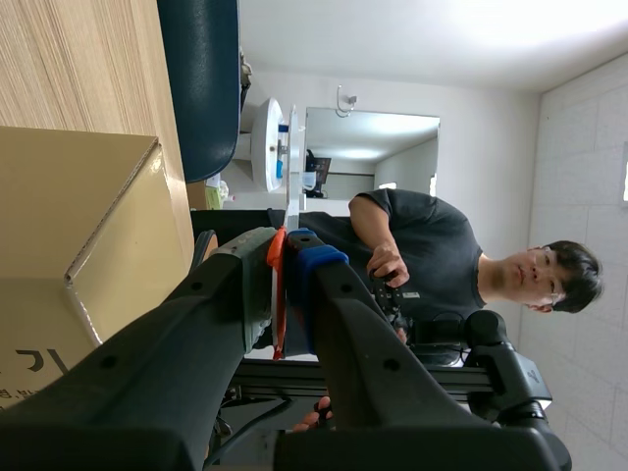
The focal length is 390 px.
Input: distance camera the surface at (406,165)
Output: approximately 9.8ft
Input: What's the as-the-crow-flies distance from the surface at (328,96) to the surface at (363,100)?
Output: approximately 0.8ft
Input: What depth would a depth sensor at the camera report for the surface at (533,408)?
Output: approximately 2.7ft
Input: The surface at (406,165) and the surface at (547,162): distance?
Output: approximately 3.1ft
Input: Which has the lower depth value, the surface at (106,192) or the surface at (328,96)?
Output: the surface at (106,192)
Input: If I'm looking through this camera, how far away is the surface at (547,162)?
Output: approximately 8.2ft
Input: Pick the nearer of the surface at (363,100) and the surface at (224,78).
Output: the surface at (224,78)
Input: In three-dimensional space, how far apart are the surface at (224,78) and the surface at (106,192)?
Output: approximately 1.5ft
